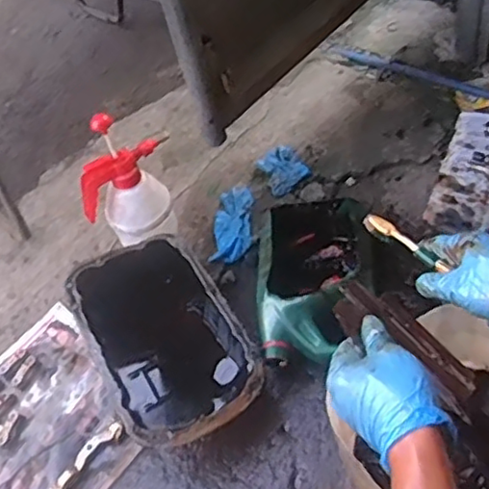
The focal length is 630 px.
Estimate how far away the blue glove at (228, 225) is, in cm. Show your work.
Endpoints: (239, 186), (230, 264)
Physical span ≈ 15.3 cm
Span in the image = √((239 - 230)² + (264 - 186)²) = 79 px
Distance = focal length × physical span / span in the image = 630 × 15.3 / 79 = 122.0 cm
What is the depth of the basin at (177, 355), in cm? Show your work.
Endpoints: (121, 248), (212, 431)
Physical span ≈ 31.9 cm
Span in the image = √((212 - 121)² + (431 - 248)²) = 204 px
Distance = focal length × physical span / span in the image = 630 × 31.9 / 204 = 98.5 cm
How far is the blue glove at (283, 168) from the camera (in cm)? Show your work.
Endpoints: (267, 152), (296, 188)
Physical span ≈ 9.6 cm
Span in the image = √((296 - 267)² + (188 - 152)²) = 46 px
Distance = focal length × physical span / span in the image = 630 × 9.6 / 46 = 131.5 cm
